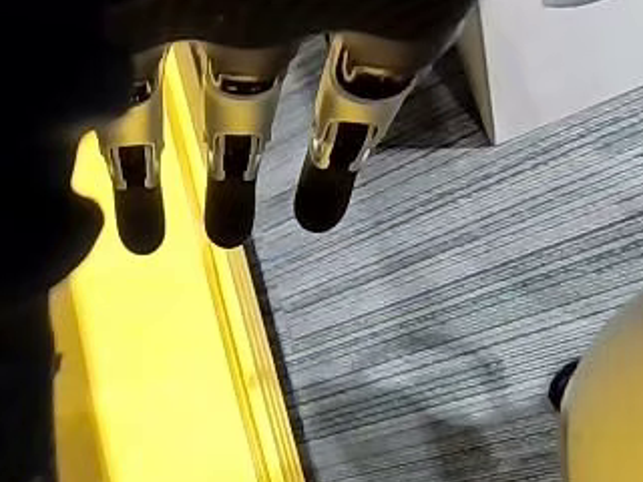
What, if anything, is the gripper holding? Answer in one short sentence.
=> The gripper doesn't appear to be holding anything.
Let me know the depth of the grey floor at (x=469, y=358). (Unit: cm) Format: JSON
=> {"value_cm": 54.9}
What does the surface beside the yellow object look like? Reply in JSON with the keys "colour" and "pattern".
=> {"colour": "grey", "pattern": "striped"}
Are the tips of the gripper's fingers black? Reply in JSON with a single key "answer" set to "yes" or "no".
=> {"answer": "yes"}
